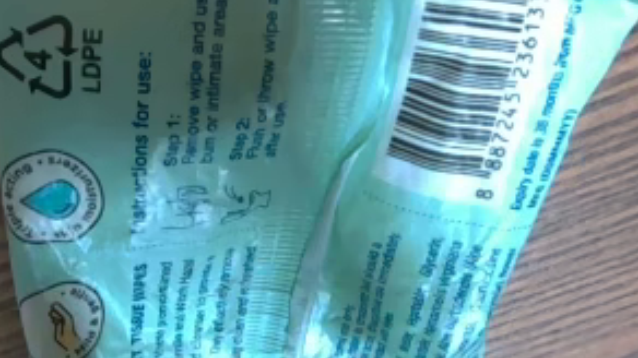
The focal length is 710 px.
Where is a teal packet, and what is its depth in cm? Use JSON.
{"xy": [296, 44], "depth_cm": 7.7}
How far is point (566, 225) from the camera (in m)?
0.126
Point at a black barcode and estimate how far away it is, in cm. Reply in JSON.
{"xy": [462, 84], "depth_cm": 7.9}
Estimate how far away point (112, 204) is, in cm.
8.5
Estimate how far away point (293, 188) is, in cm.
8.8
